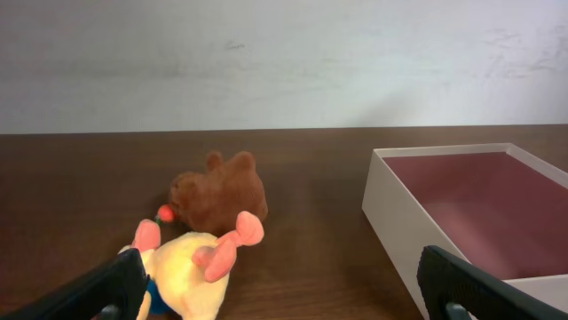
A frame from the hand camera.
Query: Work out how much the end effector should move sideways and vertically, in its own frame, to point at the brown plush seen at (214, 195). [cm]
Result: Left by 7.9 centimeters, then down by 10.5 centimeters.
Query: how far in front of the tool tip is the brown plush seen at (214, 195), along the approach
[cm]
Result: 20.2 centimeters.
